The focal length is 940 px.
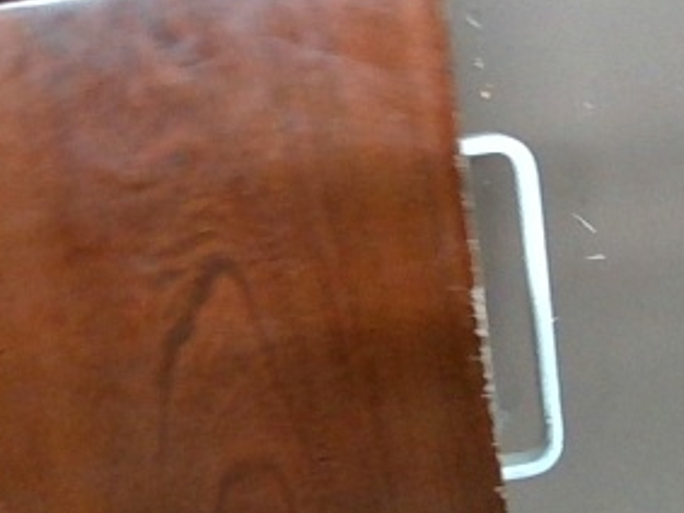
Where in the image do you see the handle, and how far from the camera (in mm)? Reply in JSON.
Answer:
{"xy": [545, 310], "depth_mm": 597}

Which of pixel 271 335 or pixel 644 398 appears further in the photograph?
pixel 644 398

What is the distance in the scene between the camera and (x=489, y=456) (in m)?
0.395

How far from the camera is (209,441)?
392 millimetres

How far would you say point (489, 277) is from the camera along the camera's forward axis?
0.593 metres

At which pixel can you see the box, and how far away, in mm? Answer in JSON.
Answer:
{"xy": [155, 371], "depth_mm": 383}

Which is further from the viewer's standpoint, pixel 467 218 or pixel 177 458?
pixel 177 458

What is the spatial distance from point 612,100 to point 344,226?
264mm

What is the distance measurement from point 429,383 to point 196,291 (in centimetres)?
10.1

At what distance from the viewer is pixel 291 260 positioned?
370mm

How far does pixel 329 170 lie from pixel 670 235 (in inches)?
12.04

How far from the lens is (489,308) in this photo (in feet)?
1.964

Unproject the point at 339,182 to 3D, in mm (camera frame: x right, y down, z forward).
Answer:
(-1, -29, 361)

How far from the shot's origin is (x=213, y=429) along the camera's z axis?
0.390m

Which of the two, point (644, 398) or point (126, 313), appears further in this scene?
point (644, 398)

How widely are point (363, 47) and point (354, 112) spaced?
2.5 centimetres

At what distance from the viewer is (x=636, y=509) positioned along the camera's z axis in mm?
640

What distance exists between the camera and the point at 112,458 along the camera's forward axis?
0.394m

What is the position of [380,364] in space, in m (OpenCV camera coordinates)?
(0.015, 0.043, 0.383)
